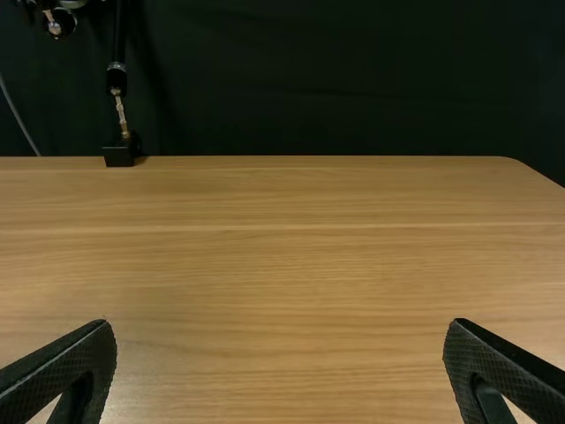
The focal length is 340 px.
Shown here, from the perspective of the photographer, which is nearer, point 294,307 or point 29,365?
point 29,365

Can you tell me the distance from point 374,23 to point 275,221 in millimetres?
423

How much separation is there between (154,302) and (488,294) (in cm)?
31.5

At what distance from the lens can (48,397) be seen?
7.0 cm

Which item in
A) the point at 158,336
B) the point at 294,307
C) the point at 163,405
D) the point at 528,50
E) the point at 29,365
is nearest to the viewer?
the point at 29,365

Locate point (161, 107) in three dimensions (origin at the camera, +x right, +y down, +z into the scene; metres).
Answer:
(-0.229, -0.211, 0.678)

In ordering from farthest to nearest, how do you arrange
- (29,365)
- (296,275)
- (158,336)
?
(296,275) → (158,336) → (29,365)

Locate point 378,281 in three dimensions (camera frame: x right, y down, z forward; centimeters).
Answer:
(10.1, 6.8, 34.0)

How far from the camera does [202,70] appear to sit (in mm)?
644

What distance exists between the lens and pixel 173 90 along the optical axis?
0.662m

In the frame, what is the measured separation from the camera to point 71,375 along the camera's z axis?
76mm

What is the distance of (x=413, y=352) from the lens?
0.885 feet

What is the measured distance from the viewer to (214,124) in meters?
0.693

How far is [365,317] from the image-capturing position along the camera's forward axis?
30.1 cm

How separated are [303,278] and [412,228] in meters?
0.169

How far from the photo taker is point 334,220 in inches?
17.19

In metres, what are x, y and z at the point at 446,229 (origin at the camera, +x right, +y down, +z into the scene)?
(0.209, 0.019, 0.421)

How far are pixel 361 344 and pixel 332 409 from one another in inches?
2.42

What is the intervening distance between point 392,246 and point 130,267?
0.286 meters

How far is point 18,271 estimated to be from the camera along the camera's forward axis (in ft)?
1.140

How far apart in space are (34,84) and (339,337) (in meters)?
0.692

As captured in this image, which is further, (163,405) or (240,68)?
(240,68)
